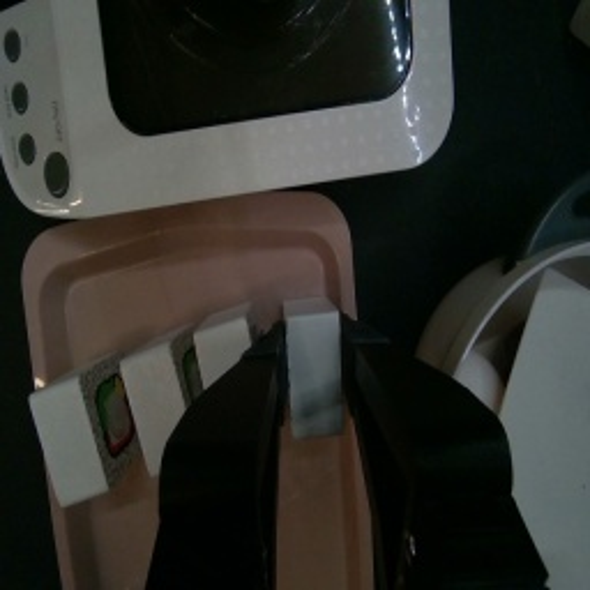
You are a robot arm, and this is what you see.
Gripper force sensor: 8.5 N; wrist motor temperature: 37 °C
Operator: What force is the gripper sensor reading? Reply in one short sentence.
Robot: The gripper force sensor reads 8.5 N.
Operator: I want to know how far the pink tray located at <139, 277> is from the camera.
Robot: From the viewpoint of this photo, the pink tray located at <139, 277> is 18.0 centimetres away.
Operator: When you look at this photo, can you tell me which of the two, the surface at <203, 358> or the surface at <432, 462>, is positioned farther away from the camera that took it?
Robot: Seen from the camera, of the surface at <203, 358> and the surface at <432, 462> the further one is the surface at <203, 358>.
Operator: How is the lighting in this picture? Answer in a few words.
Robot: Dim and rather dark.
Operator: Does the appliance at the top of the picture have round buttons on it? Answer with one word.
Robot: Yes
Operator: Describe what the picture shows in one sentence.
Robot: A black gripper holds a white block over a pinkish tray with more white blocks in it, next to a white appliance with round buttons and a pale round container on a dark surface.
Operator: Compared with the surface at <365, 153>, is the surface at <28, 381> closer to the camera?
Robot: no
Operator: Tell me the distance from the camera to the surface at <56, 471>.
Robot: Measured from the camera, the surface at <56, 471> is 14.6 centimetres away.
